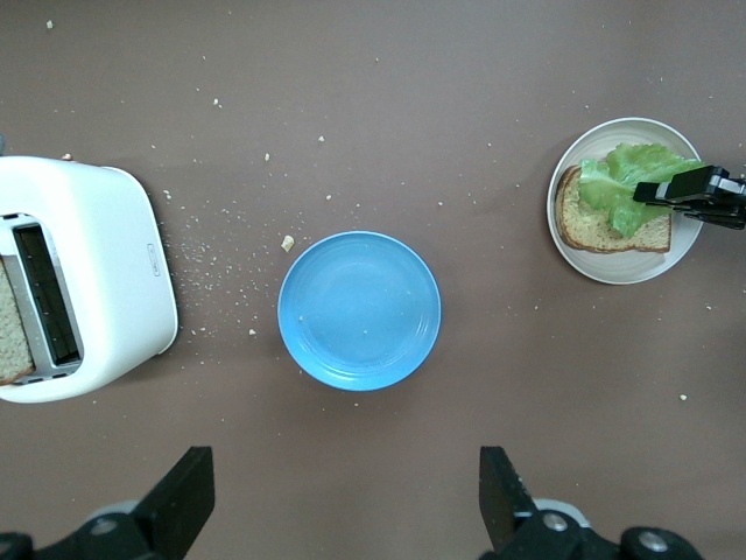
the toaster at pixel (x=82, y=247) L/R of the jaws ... Left
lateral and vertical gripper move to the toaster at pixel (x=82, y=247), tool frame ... 25.2 cm left / 7.5 cm up
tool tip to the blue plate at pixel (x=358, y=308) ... 40.5 cm
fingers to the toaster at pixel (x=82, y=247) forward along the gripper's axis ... 24.0 cm
